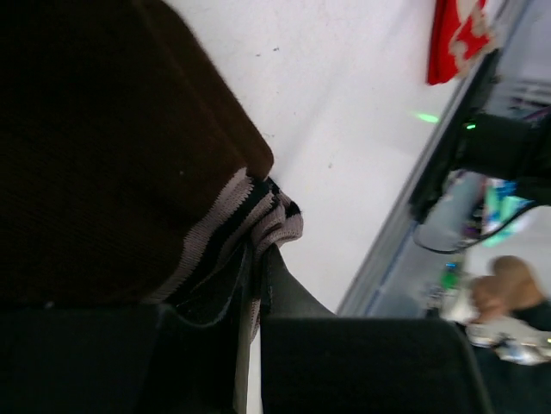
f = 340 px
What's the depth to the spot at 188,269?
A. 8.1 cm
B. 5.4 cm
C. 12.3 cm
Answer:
C
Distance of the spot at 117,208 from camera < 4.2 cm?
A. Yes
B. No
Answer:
B
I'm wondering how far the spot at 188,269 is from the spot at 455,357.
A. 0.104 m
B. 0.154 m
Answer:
A
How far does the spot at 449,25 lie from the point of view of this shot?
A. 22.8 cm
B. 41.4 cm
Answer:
A
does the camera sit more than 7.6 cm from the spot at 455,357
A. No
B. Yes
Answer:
A
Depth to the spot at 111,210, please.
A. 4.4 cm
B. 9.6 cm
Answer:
B
